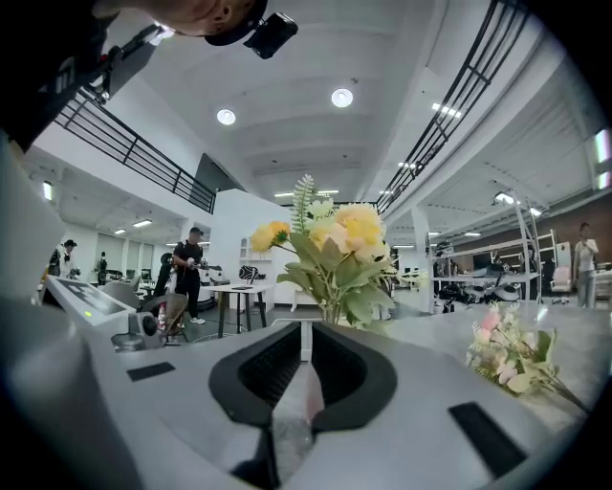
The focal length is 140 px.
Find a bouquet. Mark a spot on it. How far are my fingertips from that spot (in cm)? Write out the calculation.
Where the fingertips would meet: at (297, 318), depth ~ 10.7 cm
Bouquet: at (342, 268), depth ~ 15.2 cm
Forward = object depth - fingertip depth = 15.2 - 10.7 = 4.5 cm
Right of the fingertips ~ 4.6 cm
Down from the fingertips ~ -3.3 cm
Straight-line distance = sqrt(forward**2 + right**2 + down**2) = sqrt(4.5**2 + 4.6**2 + (-3.3)**2) = 7.2 cm
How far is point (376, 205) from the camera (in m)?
5.21
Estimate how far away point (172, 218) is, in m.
3.34
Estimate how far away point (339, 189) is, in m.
7.84
